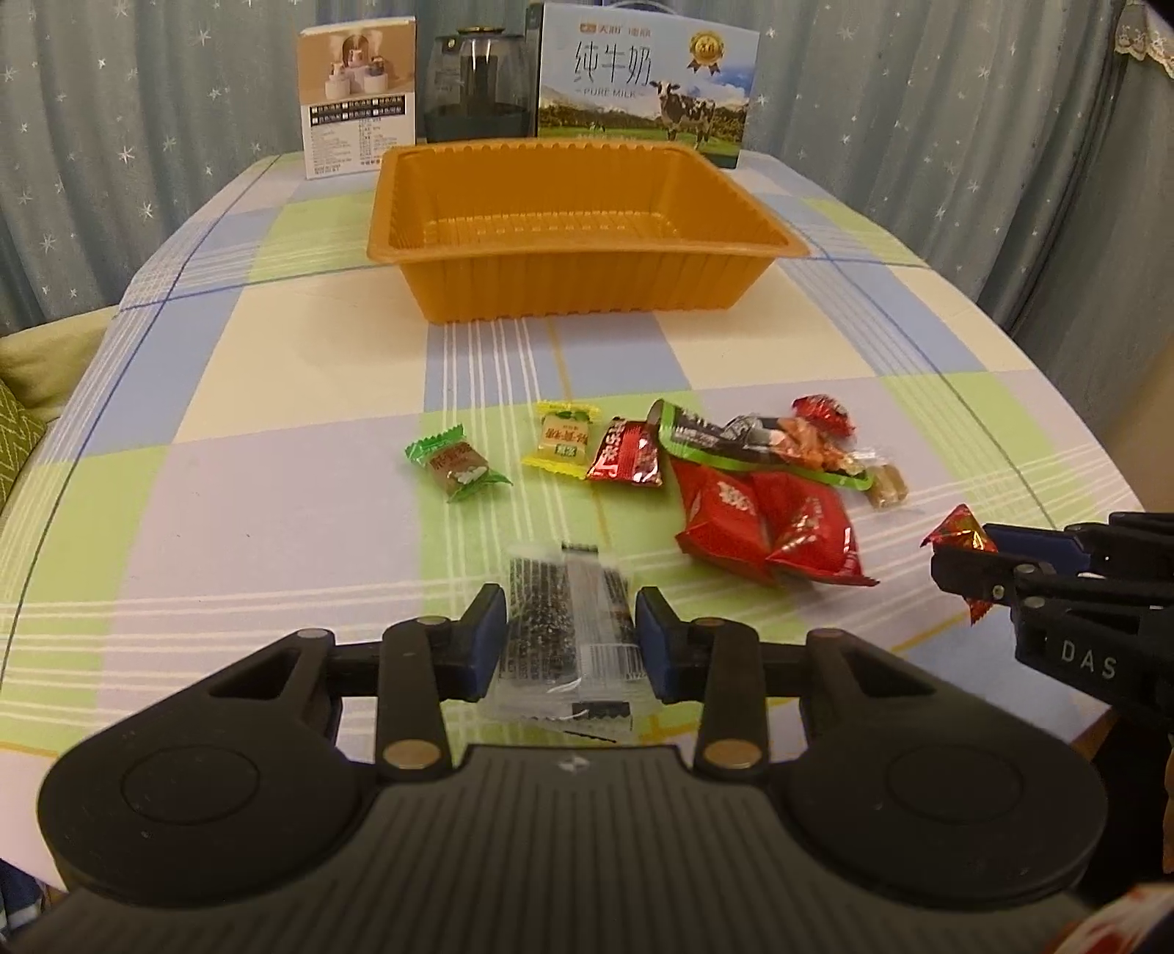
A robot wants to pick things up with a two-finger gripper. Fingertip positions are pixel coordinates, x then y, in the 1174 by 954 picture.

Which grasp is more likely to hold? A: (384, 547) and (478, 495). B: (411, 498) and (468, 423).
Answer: B

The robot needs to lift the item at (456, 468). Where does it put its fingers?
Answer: [[411, 498], [495, 449]]

